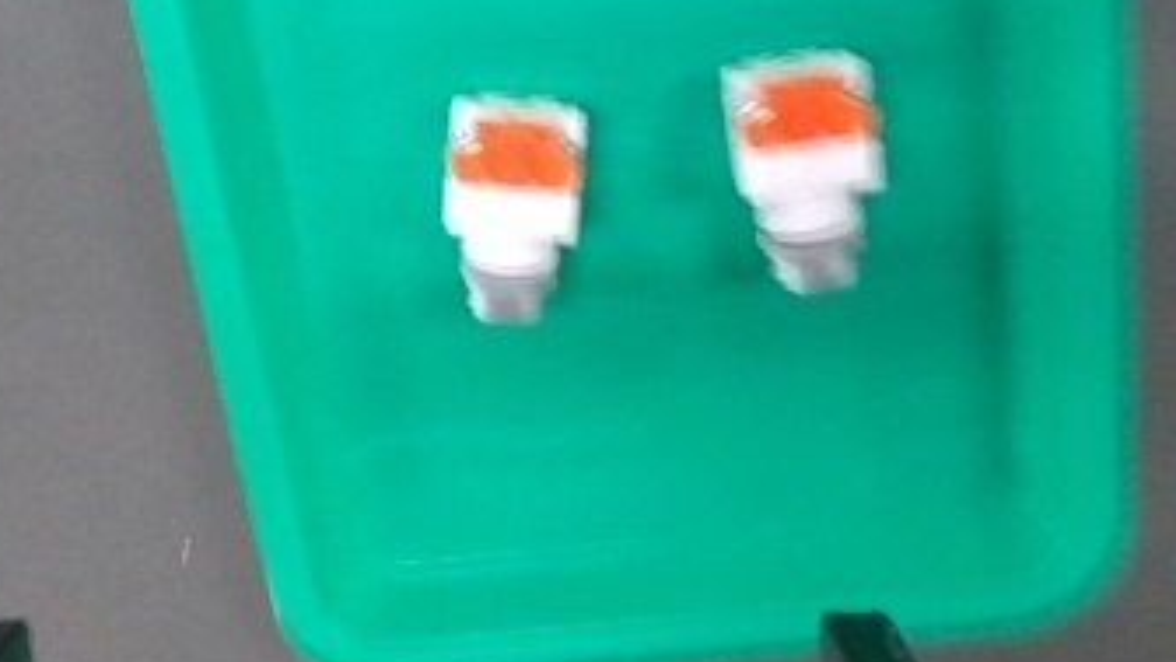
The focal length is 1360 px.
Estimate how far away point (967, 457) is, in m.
0.429
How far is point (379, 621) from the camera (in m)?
0.439
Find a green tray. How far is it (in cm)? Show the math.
Location: (173, 36)
Endpoints: (171, 173), (1127, 14)
Span in pixels = sqrt((1127 - 171)^2 + (173 - 14)^2) = 969 px
True span ≈ 26.6 cm
Distance = focal length * true span / span in pixels = 1360 * 26.6 / 969 = 37.3 cm
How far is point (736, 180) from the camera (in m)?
0.408
